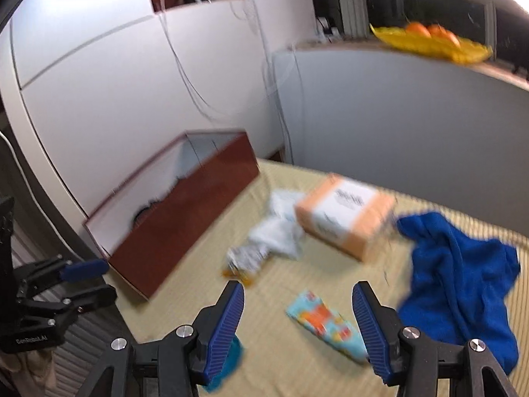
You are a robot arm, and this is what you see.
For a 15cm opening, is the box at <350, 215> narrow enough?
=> Yes
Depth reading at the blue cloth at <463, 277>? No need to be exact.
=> The blue cloth at <463, 277> is at a depth of 22cm.
